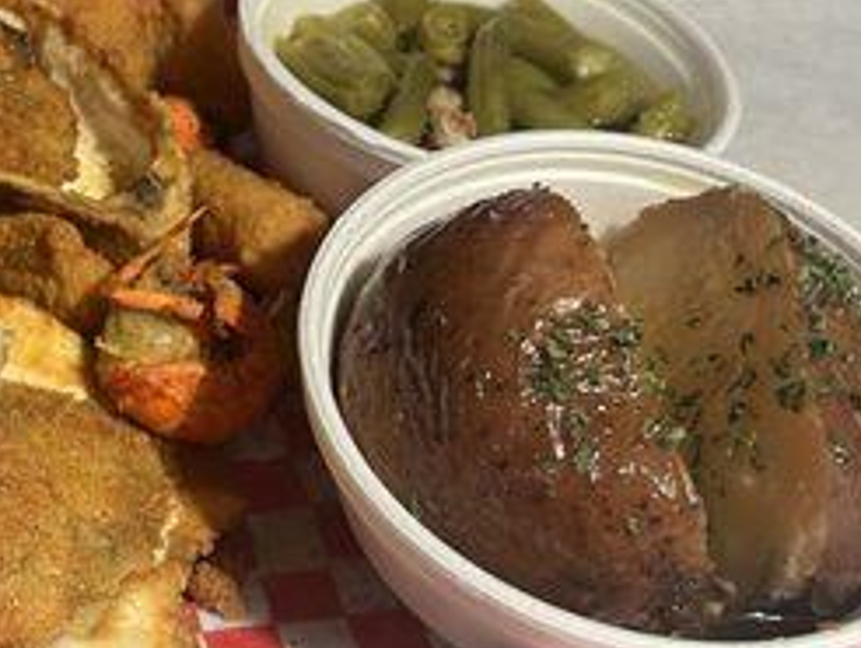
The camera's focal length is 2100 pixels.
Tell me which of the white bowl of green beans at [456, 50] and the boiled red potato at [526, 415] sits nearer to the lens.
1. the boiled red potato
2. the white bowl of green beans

1

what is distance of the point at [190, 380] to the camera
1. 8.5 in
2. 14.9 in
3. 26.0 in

2

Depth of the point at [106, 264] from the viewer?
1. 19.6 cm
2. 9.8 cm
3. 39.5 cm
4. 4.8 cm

3

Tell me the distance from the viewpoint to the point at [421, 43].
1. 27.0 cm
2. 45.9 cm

2

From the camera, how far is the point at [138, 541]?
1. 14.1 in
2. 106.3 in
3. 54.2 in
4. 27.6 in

1

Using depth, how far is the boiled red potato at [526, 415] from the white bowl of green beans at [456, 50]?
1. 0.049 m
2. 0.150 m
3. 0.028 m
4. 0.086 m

2

